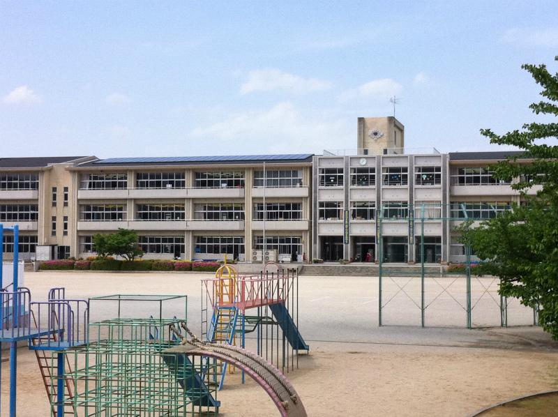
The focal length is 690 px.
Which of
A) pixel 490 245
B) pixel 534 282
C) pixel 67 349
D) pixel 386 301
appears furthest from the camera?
pixel 386 301

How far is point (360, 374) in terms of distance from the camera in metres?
15.1

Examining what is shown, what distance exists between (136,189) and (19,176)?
13227 millimetres

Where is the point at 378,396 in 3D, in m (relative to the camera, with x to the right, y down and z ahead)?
(1.91, 3.61, 13.17)

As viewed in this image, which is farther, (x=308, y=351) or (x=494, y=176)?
(x=308, y=351)

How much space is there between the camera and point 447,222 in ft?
185

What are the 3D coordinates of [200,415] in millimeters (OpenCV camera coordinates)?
(-1344, 3554, 11750)

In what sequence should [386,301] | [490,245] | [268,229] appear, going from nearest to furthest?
[490,245], [386,301], [268,229]

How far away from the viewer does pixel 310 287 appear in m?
42.2

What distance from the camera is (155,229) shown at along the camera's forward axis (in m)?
68.9

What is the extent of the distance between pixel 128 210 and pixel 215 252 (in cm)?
1010

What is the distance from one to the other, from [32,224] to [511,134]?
6545 centimetres

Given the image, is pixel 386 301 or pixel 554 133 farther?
pixel 386 301

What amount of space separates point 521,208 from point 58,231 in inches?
2421

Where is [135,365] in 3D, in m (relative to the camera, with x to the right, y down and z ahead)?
(-2.38, 2.61, 11.39)

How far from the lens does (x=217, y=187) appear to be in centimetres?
6762

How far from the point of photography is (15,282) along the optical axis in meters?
15.8

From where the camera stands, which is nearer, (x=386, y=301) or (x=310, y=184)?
(x=386, y=301)

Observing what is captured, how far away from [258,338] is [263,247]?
49900 mm

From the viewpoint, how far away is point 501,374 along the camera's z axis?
1505 cm

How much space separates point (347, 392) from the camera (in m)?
13.5

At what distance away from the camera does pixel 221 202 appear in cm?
6819

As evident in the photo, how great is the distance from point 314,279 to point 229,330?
3646cm
